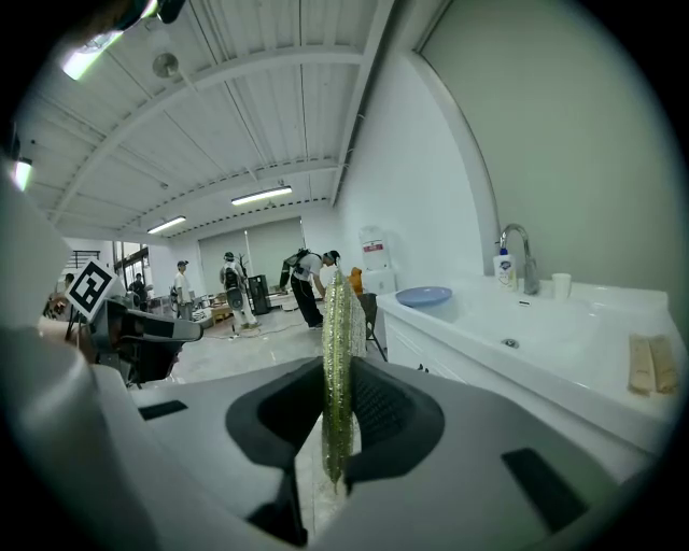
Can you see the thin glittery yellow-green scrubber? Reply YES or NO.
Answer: YES
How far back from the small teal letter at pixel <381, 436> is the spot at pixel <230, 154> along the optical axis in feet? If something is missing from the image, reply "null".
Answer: null
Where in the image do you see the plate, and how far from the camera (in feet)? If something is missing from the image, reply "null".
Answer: <423, 295>, 2.4 feet
